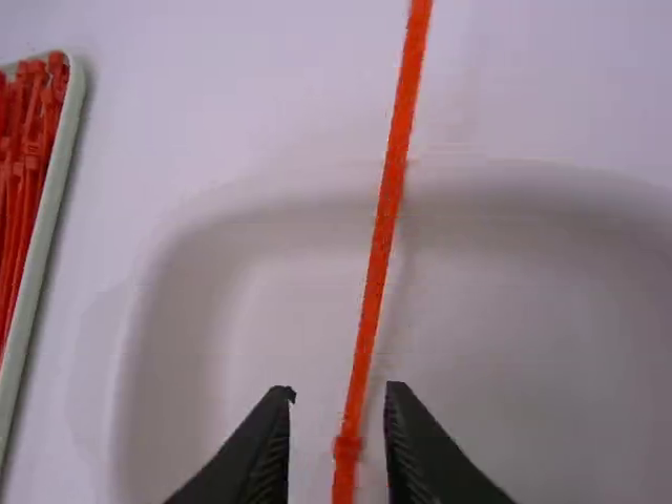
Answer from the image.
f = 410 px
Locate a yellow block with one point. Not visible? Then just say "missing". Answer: missing
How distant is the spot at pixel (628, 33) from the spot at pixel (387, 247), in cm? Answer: Around 11.4 cm, point to point.
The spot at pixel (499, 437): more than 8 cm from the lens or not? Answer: Yes.
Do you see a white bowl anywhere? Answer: Yes.
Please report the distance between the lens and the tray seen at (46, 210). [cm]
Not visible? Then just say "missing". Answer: Roughly 24.8 cm.
